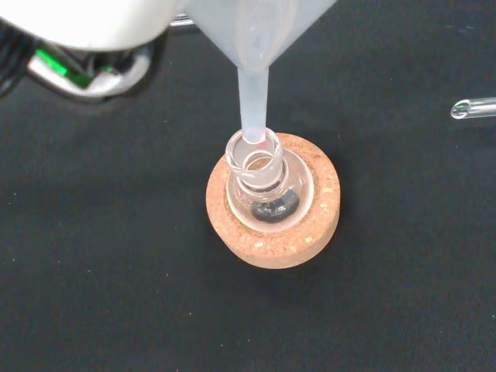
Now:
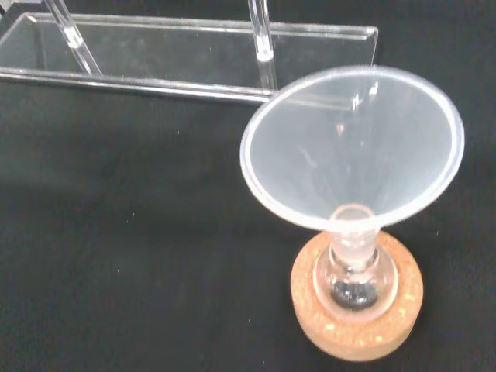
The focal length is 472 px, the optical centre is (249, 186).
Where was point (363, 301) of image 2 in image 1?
[284, 209]
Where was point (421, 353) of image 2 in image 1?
[352, 239]
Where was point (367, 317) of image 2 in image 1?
[292, 222]
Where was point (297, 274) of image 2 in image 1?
[212, 204]
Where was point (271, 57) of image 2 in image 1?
out of view
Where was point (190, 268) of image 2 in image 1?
[102, 232]
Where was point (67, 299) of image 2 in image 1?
out of view
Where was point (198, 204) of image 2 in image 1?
[90, 162]
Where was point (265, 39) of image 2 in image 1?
out of view
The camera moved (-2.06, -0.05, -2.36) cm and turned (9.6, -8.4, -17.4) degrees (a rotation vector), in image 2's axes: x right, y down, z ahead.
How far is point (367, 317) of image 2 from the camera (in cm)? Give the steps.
Same point in image 1: (292, 222)
Lens distortion: small
Without the rotation = (292, 222) rotated by (-9.6, 8.4, 17.4) degrees = (339, 327)
Shift in x = 339 - 367 = -28 px
Pixels from centre = 339 - 249 = 90 px
Depth = (focal length · move right - pixels from centre · move ahead) / shift = (472 · (-2.06) - 90 · (-2.36)) / (-28) = (-972.32 - (-212.4)) / (-28) = -759.92 / (-28) = 27.1 cm
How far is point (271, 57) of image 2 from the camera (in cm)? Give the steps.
Same point in image 1: out of view, so can't triangulate
Estimated depth ≈ 45.3 cm
